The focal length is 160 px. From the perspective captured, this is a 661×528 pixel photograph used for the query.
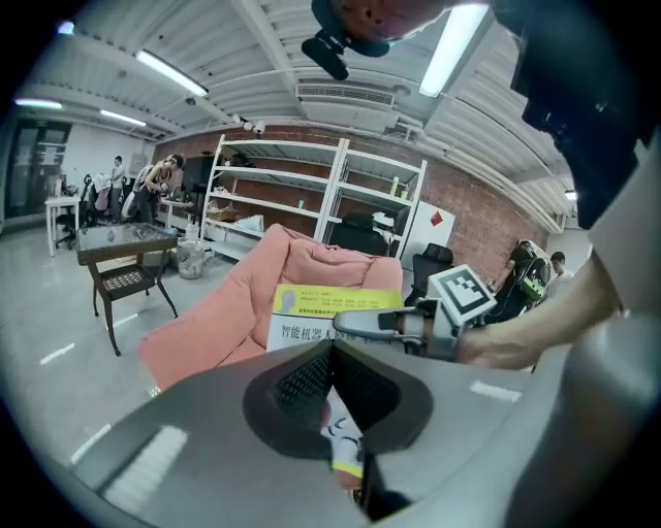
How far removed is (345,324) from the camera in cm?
17.3

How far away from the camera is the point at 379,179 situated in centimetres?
218.3

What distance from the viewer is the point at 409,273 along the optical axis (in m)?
1.822

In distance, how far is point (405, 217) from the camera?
72.51 inches

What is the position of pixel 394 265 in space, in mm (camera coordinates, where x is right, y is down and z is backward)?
(269, 10, -637)

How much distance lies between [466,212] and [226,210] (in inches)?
153.69

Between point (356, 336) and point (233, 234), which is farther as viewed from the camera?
point (233, 234)

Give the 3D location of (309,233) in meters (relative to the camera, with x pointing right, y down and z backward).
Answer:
(-0.358, -0.492, -2.530)

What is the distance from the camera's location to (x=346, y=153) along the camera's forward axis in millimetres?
1617

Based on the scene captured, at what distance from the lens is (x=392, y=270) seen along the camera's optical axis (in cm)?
62.1

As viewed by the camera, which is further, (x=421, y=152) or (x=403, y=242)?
(x=421, y=152)

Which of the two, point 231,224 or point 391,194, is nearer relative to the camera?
point 391,194

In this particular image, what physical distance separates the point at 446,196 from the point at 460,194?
0.903 ft

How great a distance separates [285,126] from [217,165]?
137.6 centimetres

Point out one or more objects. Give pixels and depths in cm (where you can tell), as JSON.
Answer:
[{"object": "cover", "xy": [346, 447]}, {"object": "dark side table", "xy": [130, 278]}, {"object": "book", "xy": [332, 300], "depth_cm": 20.3}, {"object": "seat", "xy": [223, 319], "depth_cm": 43.0}, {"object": "white rack", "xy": [310, 196], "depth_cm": 238.1}]

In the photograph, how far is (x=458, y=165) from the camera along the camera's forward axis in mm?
1798

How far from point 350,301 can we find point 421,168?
202.9 cm

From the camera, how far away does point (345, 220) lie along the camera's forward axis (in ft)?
5.202
